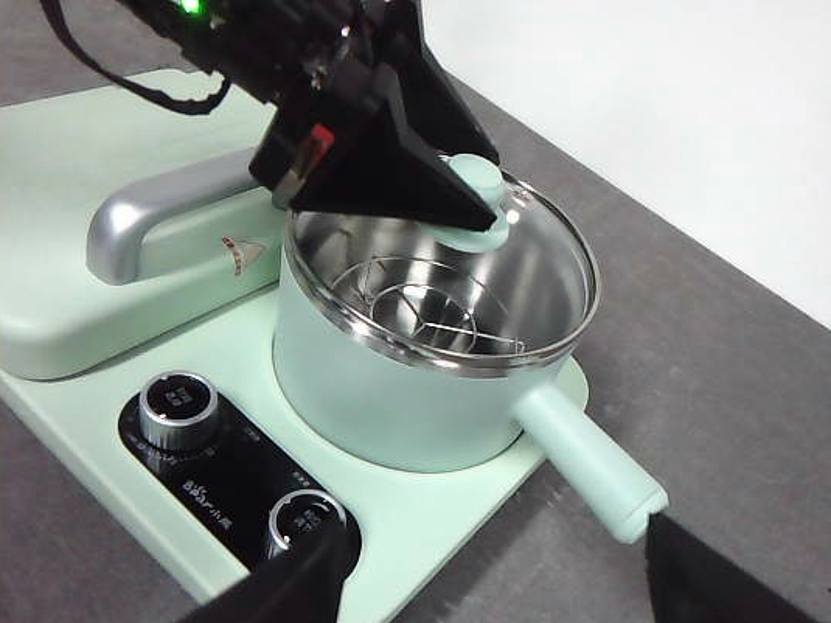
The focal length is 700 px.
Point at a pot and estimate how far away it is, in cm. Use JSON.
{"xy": [423, 345], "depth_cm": 29.4}
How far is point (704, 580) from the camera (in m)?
0.095
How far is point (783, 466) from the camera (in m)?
0.535
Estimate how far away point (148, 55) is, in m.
0.631
